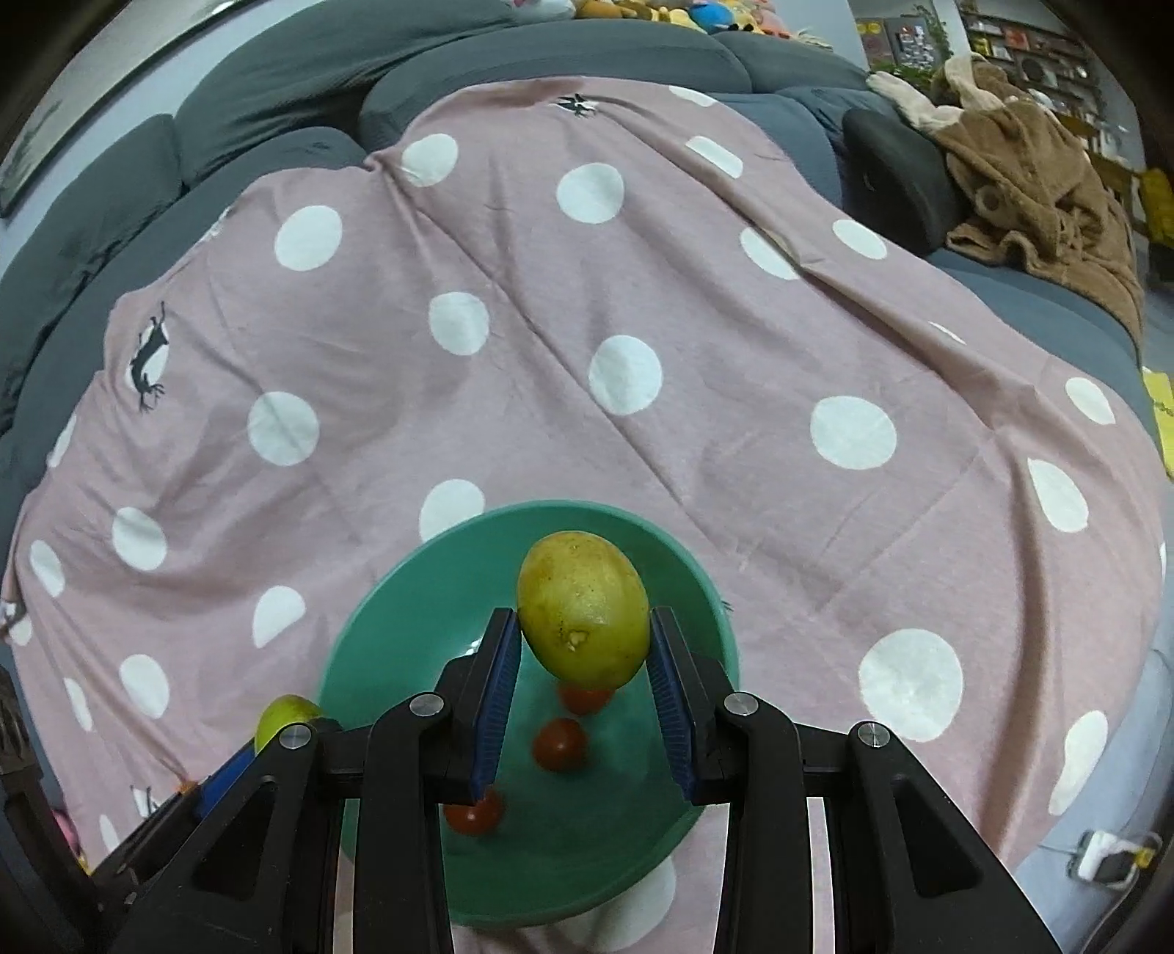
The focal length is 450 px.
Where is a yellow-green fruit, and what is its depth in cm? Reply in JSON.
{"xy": [580, 594], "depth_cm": 10.4}
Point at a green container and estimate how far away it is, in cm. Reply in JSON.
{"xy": [577, 839], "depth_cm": 17.5}
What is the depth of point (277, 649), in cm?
31.1
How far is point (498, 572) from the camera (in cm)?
26.3
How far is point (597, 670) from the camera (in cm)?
10.3
